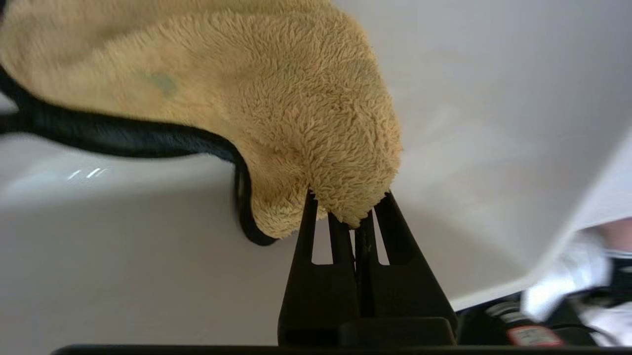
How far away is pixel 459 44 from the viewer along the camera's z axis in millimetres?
208

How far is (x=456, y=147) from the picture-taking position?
9.86 inches

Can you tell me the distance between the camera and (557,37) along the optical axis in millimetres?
201

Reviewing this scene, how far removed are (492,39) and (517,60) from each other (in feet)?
0.080

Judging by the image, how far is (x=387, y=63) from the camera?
216 mm

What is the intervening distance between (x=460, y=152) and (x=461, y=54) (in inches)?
2.95

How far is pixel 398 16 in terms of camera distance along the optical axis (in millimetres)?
202

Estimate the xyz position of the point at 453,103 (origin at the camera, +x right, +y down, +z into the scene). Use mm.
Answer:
(100, -58, 233)

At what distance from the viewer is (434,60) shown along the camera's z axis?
0.215 meters

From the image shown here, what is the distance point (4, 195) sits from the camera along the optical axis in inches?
7.78

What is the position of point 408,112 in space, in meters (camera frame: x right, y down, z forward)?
(0.067, -0.052, 0.235)

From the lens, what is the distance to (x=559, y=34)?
0.200 m

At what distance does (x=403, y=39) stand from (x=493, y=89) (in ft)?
0.251

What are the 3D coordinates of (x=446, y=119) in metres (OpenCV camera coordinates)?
(0.097, -0.047, 0.240)

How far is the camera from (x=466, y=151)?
251mm
